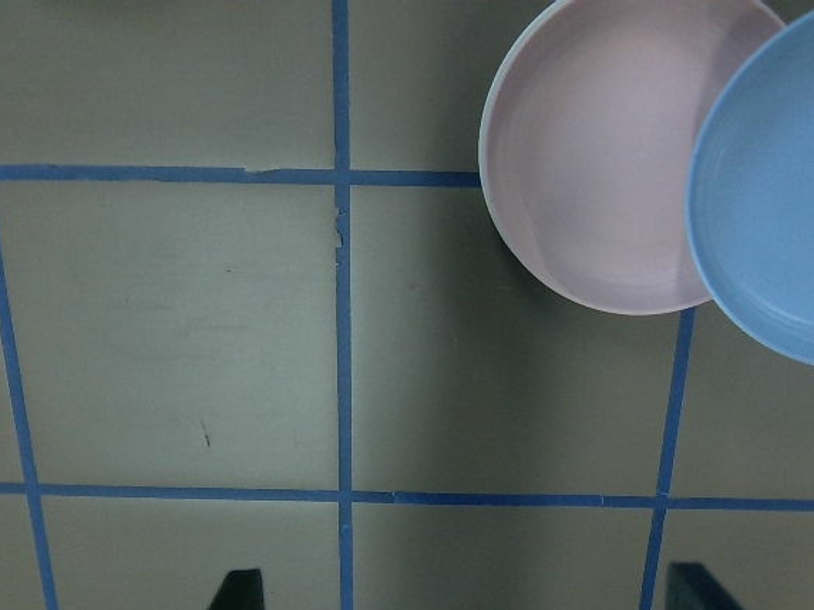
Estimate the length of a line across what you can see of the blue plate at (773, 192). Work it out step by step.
Real size ~ 17.1 cm
Edges: (774, 39), (774, 347)
Size in pixels = 347 - 39 = 308 px
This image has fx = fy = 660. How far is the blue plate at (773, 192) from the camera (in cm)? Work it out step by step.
Depth = focal length * real size / size in pixels = 660 * 17.1 / 308 = 36.6 cm
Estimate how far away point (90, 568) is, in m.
0.53
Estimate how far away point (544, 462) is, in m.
0.50
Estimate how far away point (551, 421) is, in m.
0.49
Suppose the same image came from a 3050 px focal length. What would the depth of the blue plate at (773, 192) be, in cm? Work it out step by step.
Depth = focal length * real size / size in pixels = 3050 * 17.1 / 308 = 169.3 cm
